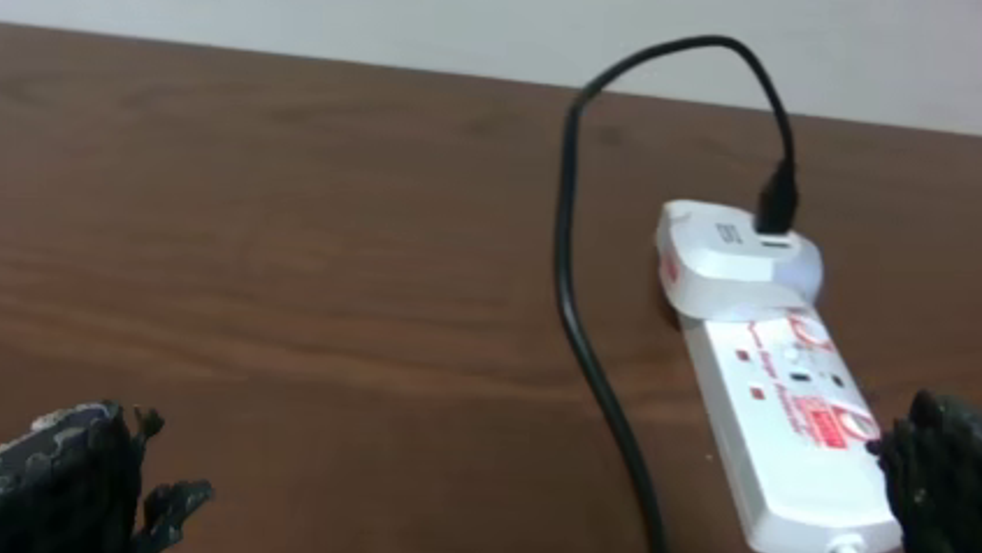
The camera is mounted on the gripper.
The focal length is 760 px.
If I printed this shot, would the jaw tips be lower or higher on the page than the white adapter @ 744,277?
lower
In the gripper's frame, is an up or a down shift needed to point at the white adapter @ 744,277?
down
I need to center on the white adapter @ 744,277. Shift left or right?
right
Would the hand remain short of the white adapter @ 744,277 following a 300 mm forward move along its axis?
nope
